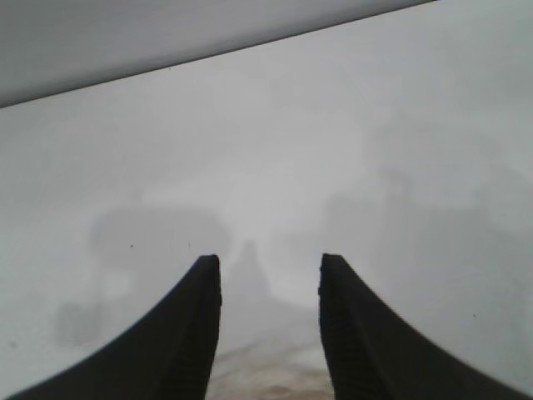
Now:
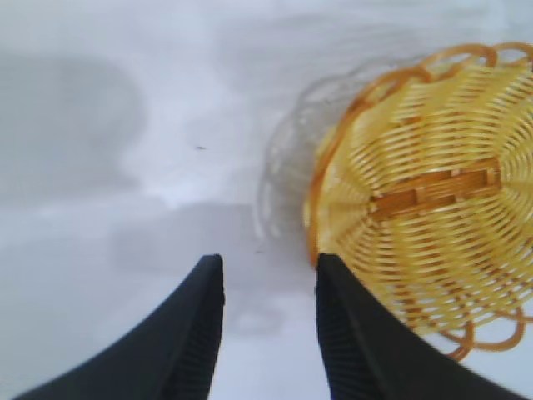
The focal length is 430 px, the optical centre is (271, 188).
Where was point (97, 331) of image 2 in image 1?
out of view
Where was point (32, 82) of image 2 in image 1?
[263, 332]
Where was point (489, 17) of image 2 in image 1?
out of view
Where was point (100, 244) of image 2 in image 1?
out of view
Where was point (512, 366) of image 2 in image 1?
out of view
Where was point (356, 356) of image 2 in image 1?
on the gripper
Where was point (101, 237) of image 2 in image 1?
out of view
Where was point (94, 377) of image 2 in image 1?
on the gripper
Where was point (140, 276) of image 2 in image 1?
out of view
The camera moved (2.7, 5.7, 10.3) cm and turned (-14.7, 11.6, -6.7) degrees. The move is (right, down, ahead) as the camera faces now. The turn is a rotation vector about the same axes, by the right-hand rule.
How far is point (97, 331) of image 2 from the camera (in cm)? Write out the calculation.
In image 1: out of view, so can't triangulate
Estimated depth ~ 18.5 cm
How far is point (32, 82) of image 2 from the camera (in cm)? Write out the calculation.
In image 1: (263, 332)
Lens distortion: small
Without the rotation = (263, 332) rotated by (14.7, -11.6, 6.7) degrees = (167, 212)
Shift in x = 167 - 32 = 135 px
Pixels from centre = 167 - 271 = -104 px
Depth = (focal length * move right - pixels from centre * move ahead) / shift = (430 * 2.7 - (-104) * 10.3) / 135 = (1161 - (-1071.2)) / 135 = 2232.2 / 135 = 16.5 cm
